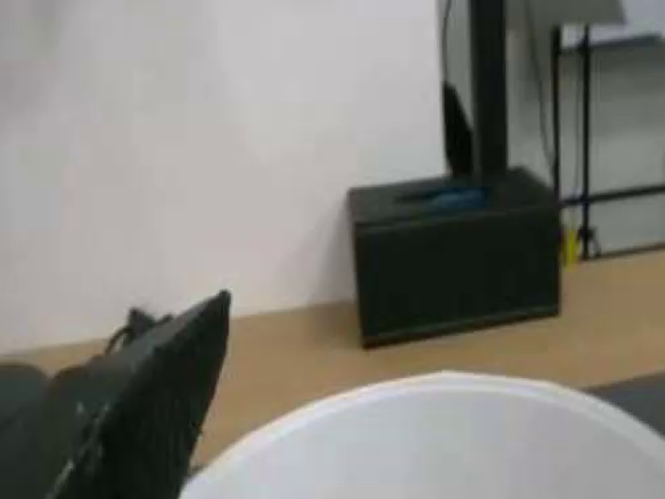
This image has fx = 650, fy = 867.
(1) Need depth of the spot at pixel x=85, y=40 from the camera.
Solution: Around 71.0 cm.
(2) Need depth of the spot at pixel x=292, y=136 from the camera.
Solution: Around 73.0 cm.
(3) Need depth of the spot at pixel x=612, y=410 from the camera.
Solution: Around 29.9 cm.
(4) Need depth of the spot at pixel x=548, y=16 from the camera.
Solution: Around 182.8 cm.
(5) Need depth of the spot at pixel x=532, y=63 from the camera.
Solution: Around 282.4 cm.
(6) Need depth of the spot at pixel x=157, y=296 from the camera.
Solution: Around 76.4 cm.
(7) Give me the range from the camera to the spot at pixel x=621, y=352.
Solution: It's about 55.3 cm away.
